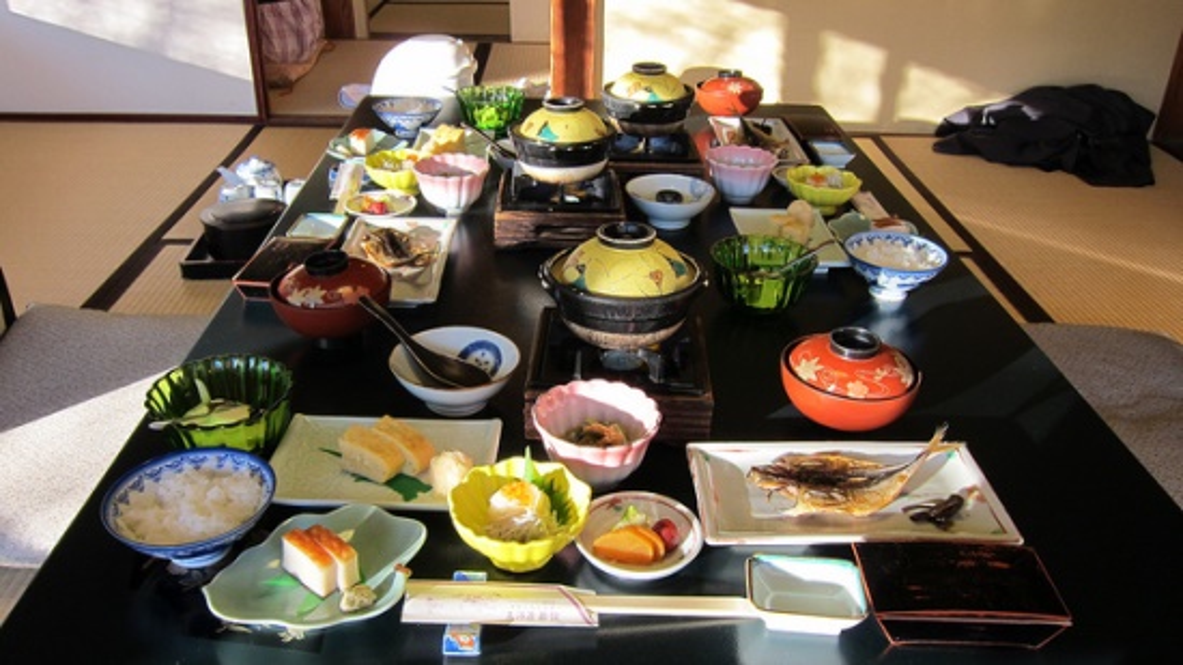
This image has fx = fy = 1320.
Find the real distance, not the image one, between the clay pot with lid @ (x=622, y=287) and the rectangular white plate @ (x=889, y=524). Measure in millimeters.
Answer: About 271 mm, straight-line.
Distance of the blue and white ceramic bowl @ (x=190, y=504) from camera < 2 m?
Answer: yep
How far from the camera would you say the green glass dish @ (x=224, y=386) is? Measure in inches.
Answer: Its depth is about 41.9 in.
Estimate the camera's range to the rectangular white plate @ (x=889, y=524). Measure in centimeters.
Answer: Looks like 98.2 cm.
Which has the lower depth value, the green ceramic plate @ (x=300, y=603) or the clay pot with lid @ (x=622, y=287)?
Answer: The green ceramic plate is nearer the lens.
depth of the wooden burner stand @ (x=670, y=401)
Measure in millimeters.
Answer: Approximately 1048 mm.
